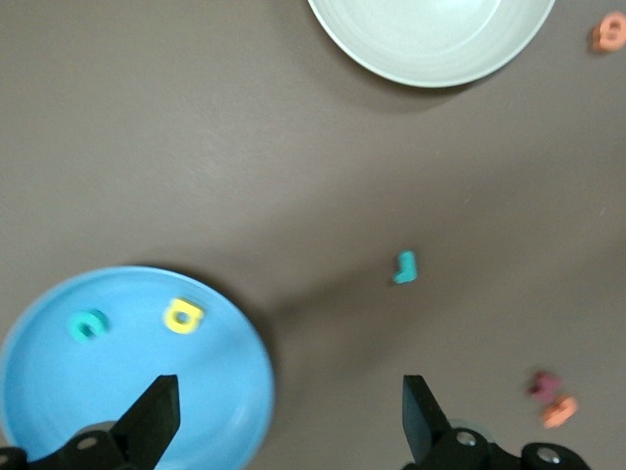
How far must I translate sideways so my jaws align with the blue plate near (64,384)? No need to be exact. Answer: Just about 19 cm to the left.
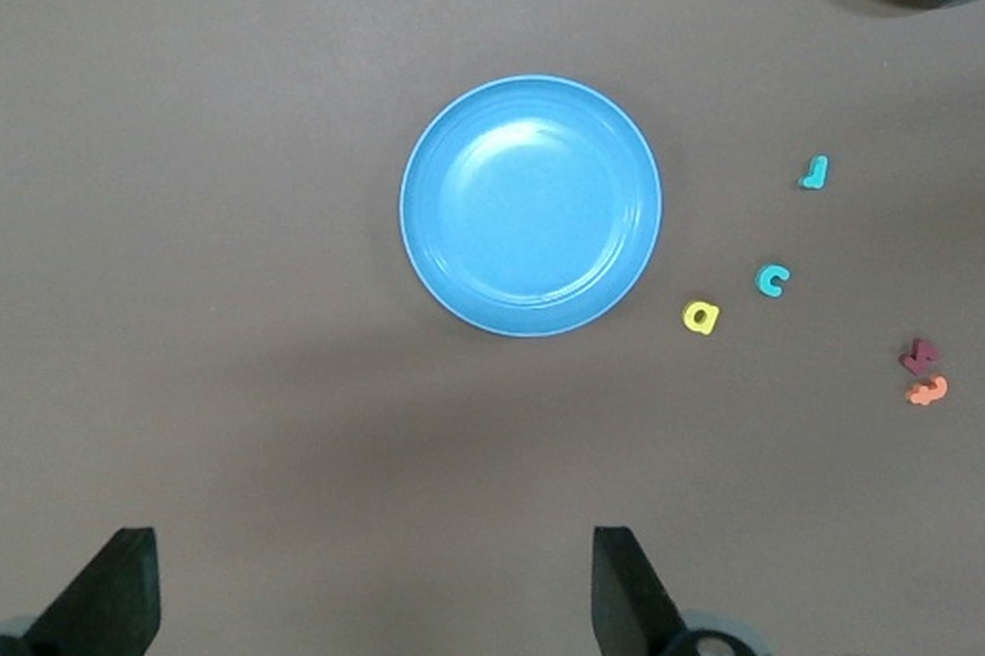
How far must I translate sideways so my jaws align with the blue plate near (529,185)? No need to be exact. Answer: Just about 9 cm to the right.
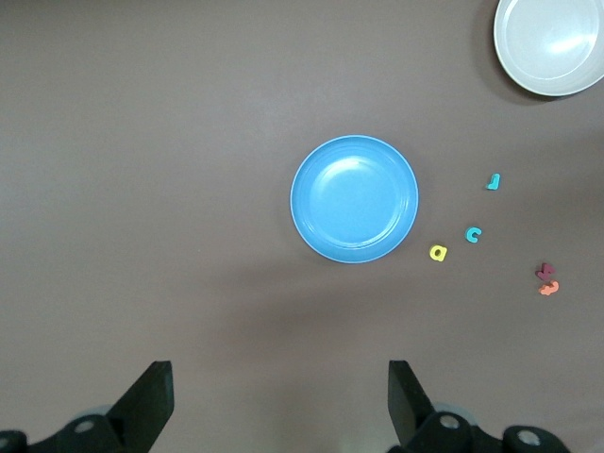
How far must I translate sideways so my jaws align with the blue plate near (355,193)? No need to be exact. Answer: Just about 9 cm to the right.
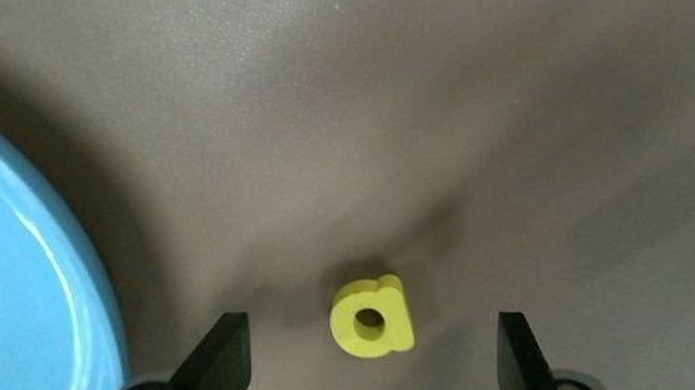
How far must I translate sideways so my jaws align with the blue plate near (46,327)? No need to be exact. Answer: Just about 10 cm to the left.
